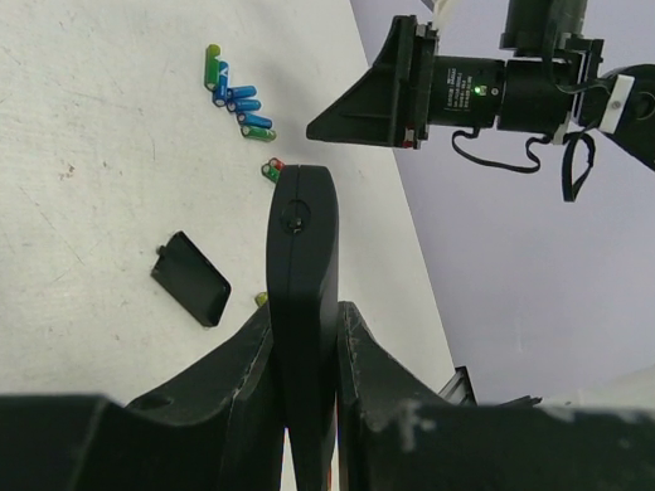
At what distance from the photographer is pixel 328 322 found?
0.098m

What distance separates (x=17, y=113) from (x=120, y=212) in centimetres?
7.1

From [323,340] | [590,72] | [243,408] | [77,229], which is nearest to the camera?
[243,408]

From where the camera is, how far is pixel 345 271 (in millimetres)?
536

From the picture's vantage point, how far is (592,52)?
363 millimetres

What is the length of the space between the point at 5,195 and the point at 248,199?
200 millimetres

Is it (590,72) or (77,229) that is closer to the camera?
(77,229)

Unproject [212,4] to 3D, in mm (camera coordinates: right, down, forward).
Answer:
(-104, -217, 446)

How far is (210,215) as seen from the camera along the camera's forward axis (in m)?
0.359

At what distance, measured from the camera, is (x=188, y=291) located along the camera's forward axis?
31.2cm

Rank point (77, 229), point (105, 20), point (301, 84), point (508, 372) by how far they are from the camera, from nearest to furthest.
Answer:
point (77, 229) → point (105, 20) → point (301, 84) → point (508, 372)

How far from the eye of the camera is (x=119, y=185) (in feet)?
0.955

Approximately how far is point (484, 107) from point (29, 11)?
314 millimetres

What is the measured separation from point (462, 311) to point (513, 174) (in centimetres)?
23.7

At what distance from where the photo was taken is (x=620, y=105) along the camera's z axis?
13.80 inches

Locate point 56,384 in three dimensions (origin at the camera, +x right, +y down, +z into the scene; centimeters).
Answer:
(-12.4, 6.4, 22.4)

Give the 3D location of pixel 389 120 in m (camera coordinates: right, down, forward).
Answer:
(0.051, -0.102, 0.406)

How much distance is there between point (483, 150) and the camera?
80.2 centimetres

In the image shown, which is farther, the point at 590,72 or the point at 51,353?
the point at 590,72

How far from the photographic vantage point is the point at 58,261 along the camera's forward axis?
9.57 inches

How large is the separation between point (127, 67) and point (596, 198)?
671 millimetres

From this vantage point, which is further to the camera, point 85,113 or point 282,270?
point 85,113

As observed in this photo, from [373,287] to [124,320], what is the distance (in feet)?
1.201
